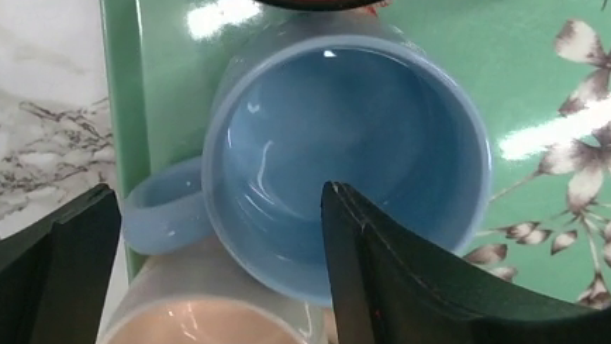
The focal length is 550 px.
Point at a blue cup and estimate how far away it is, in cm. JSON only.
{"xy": [330, 97], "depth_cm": 24.2}
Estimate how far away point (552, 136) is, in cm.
25.1
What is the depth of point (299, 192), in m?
0.250
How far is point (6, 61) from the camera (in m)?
0.266
